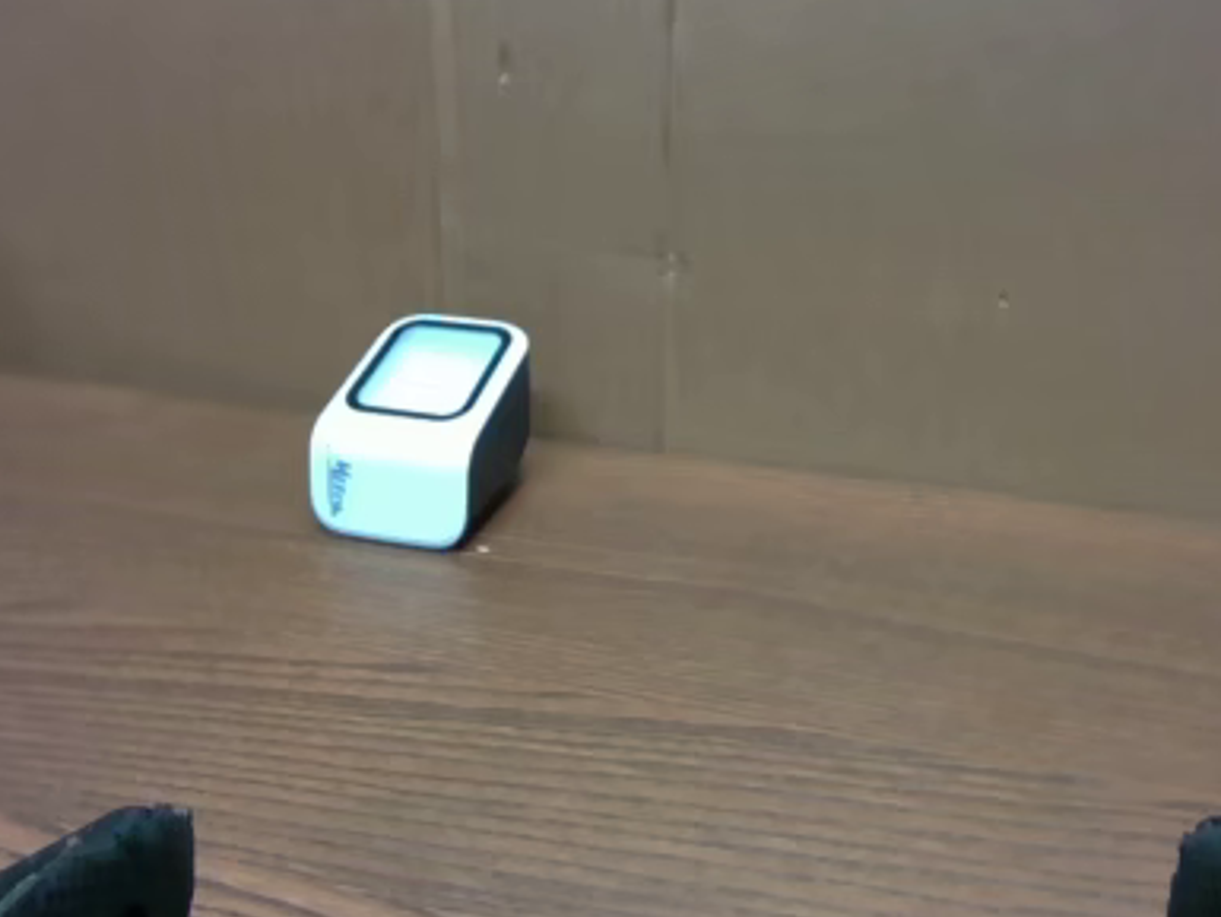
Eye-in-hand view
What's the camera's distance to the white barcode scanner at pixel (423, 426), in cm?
52.2
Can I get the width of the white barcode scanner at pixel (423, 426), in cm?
11.4
